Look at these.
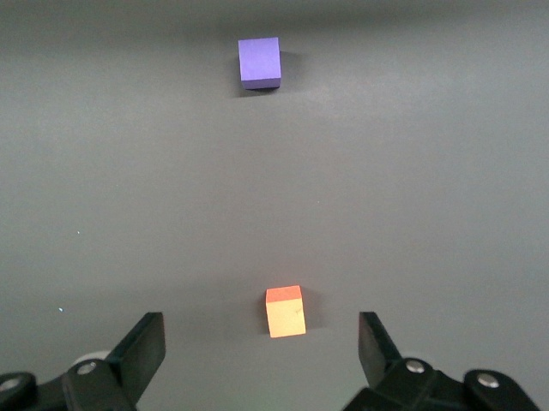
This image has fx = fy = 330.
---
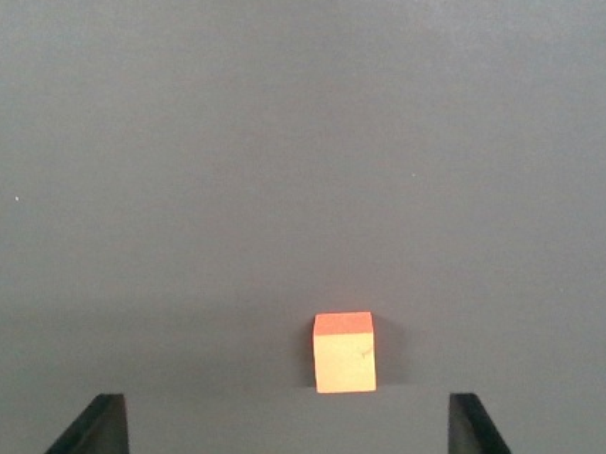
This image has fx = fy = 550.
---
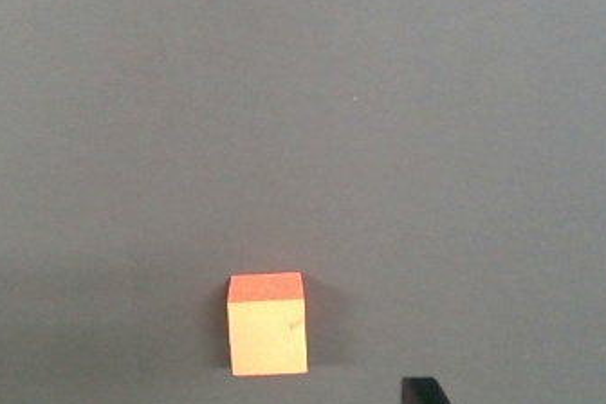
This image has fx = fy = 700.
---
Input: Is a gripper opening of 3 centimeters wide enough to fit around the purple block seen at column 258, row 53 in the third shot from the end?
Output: no
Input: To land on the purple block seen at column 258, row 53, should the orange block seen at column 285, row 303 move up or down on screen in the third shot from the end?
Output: up
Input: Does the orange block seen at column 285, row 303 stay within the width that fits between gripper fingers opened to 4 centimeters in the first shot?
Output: no
